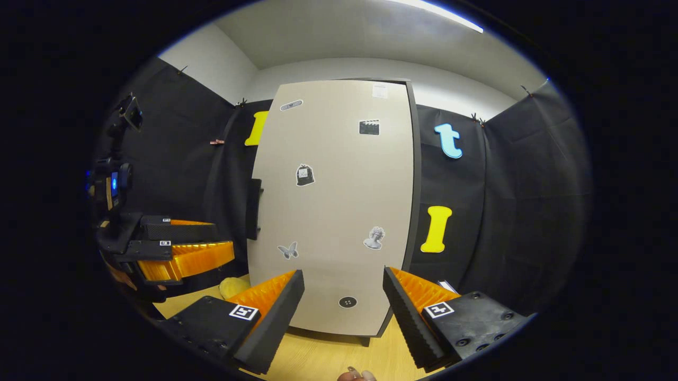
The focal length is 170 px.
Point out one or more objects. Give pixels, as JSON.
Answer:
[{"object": "table", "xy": [318, 360]}]

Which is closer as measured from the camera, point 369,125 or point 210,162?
point 369,125

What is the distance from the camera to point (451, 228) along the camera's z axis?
737mm

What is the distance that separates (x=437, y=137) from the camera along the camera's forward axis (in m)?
0.817

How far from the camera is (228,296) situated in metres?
0.434

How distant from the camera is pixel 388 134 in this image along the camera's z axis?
303 millimetres

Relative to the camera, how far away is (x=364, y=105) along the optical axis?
31.5 centimetres

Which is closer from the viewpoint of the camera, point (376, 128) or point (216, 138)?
point (376, 128)

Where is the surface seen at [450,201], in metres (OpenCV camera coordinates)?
(0.580, 0.042, 0.757)

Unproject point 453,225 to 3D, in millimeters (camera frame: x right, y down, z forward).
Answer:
(593, 184, 736)

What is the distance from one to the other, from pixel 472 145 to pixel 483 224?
0.549m

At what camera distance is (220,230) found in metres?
0.824

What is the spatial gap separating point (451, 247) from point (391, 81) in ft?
2.891

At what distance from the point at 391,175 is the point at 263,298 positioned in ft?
0.912

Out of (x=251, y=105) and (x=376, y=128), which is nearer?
(x=376, y=128)

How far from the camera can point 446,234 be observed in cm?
73.7

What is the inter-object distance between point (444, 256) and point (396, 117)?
81.5cm

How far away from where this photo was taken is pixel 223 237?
0.817 m
